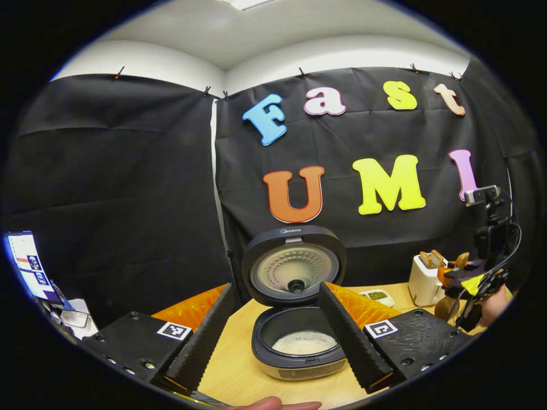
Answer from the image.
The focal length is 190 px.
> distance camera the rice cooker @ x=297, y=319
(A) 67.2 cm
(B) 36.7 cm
(B)
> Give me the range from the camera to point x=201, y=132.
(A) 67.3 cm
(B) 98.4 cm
(B)
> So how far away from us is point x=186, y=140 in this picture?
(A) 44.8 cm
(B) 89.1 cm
(B)
